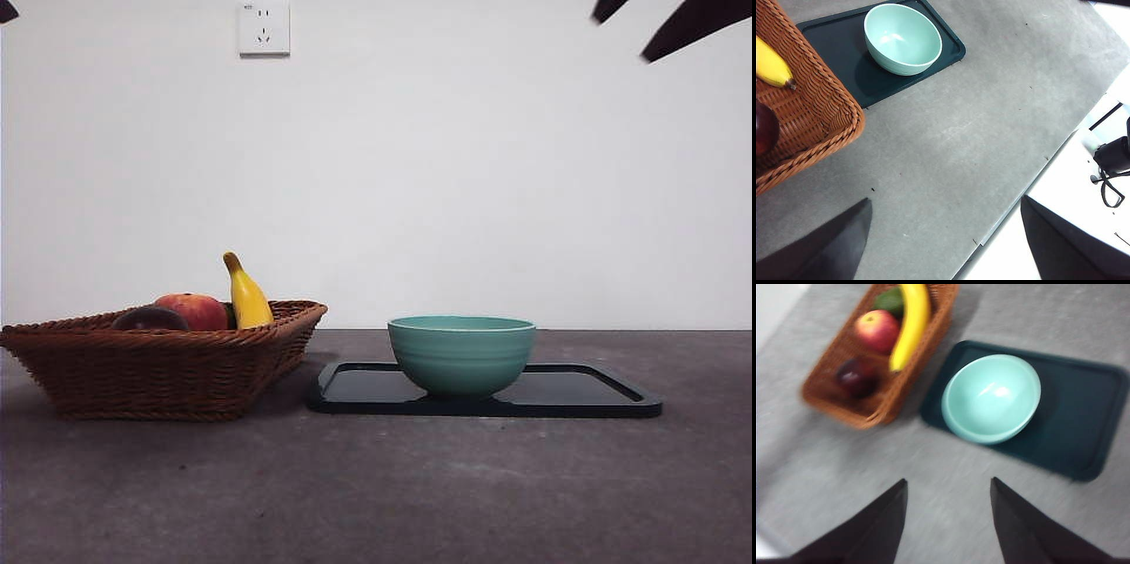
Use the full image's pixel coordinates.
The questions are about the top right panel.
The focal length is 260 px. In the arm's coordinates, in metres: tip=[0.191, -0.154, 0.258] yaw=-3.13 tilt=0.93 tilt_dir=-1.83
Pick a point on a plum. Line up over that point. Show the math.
Plum: at (765, 127)
Spot straight below the gripper: (882, 261)
Gap right in the image: about -0.143 m
Gap up in the image: about 0.115 m
Image right, in the arm's axes = (cos(yaw), sin(yaw)) = (cos(-3.13), sin(-3.13)) = (-1.000, -0.012)
Image up, in the arm's axes = (-sin(yaw), cos(yaw)) = (0.012, -1.000)
Move = gap right * image right + gap up * image up = -0.143 * (-1.000, -0.012) + 0.115 * (0.012, -1.000) = (0.144, -0.113) m
New position = tip + move = (0.191, -0.154) + (0.144, -0.113) = (0.335, -0.267) m
Length of the move = sqrt(0.144^2 + (-0.113)^2) = 0.183 m
Lined up before moving (within 0.02 m)? 0.183 >= 0.02, so no
